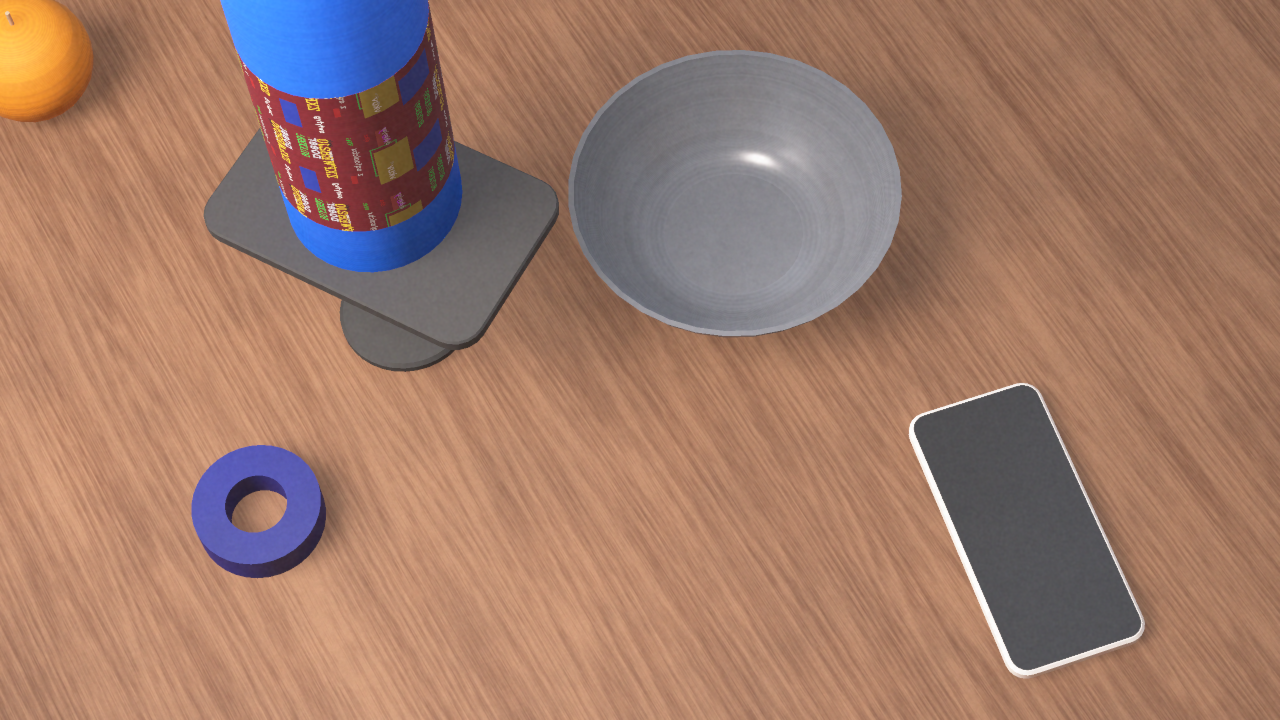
How far does the phone at (1025, 531) lie from the point of view of this shot? 1.21 metres
What's the straight distance from the phone at (1025, 531) over to point (1079, 619)? 0.05 metres
From the camera's point of view, is the bowl at (734, 193) or point (282, 169) farther away? the bowl at (734, 193)
Find the real distance, not the image one, between the bowl at (734, 193) and point (756, 82). 0.06 metres
